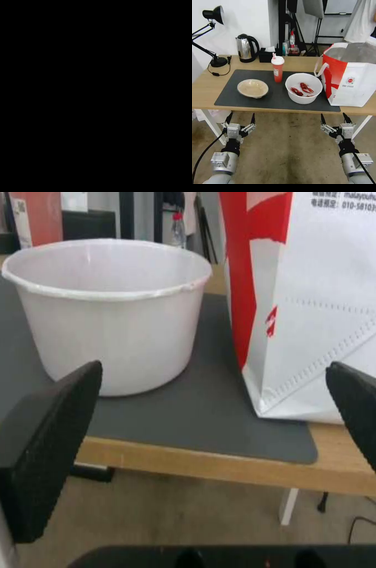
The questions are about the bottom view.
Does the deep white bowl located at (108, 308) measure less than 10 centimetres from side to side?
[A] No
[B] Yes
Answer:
[A]
